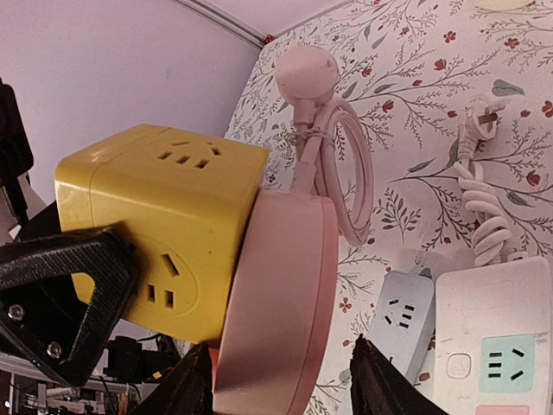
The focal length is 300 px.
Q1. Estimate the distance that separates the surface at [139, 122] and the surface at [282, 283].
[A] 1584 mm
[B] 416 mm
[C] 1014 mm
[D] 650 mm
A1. [D]

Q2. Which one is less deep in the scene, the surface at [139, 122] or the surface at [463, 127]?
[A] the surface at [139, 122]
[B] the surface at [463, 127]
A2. [B]

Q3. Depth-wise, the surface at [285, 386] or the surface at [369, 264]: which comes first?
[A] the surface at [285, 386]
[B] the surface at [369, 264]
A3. [A]

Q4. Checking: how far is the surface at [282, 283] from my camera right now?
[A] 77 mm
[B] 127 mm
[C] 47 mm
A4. [A]

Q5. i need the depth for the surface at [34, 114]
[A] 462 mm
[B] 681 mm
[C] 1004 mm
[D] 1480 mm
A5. [A]

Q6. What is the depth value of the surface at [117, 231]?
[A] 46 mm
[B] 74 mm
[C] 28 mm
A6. [B]

